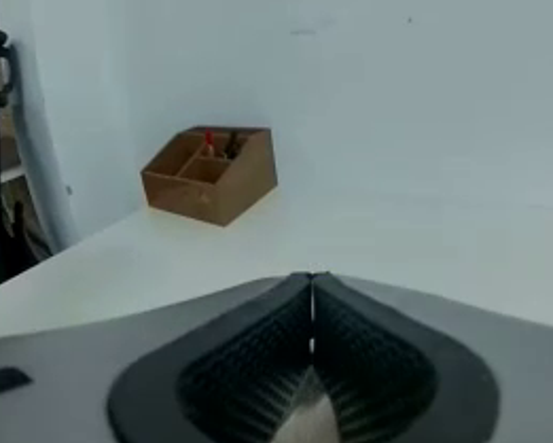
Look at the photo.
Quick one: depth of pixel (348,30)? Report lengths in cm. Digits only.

41.0

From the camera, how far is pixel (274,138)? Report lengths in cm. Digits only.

58.2

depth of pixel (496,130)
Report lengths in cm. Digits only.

38.0

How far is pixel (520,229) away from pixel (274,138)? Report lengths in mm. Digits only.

431

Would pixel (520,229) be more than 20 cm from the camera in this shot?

yes

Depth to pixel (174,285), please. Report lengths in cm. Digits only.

41.0

